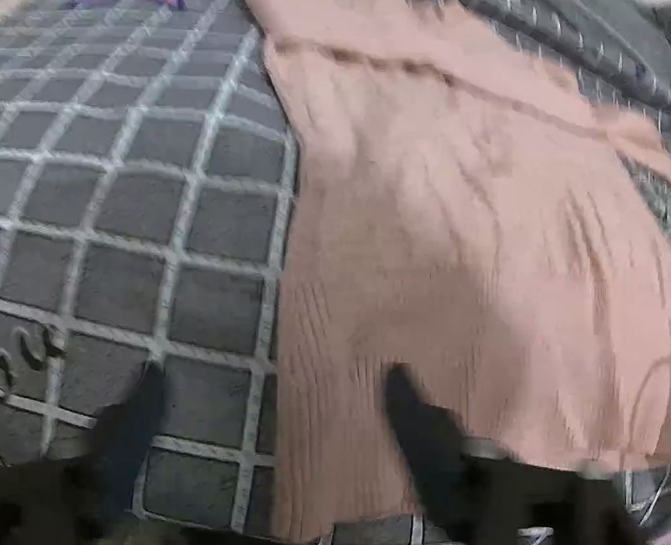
How far away does pixel (466, 105) sit from the point where this was shot?

That's 272 mm.

At what distance from the camera does pixel (170, 254) appear?

It's 158 mm away.

Say which is more distant from the camera: pixel (58, 145) or pixel (401, 385).

Pixel (58, 145), I'd say.

camera to pixel (182, 258) distance pls

Around 159 mm.

What's the z-distance of pixel (434, 306) from the camera?

Close to 173 mm.

Compute the norm of the vector from pixel (434, 306) to pixel (401, 385).

My estimate is 75 mm.

